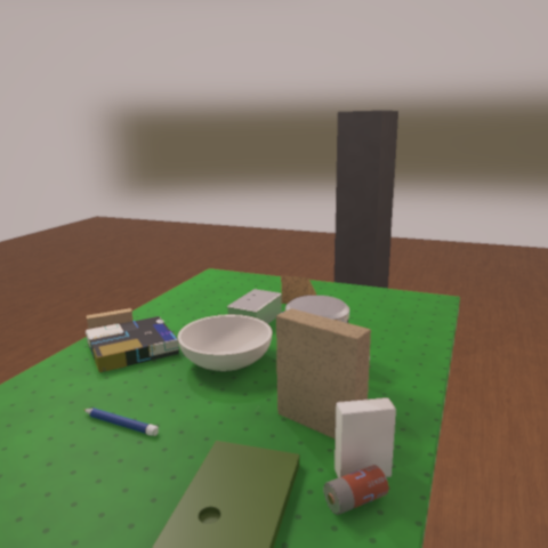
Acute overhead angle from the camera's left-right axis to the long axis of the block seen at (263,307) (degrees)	63
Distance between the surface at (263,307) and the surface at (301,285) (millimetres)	115
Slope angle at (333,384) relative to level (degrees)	90
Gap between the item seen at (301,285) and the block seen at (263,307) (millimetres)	43
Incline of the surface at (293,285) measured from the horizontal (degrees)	90
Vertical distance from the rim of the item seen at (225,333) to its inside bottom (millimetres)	41
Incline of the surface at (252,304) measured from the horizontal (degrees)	1
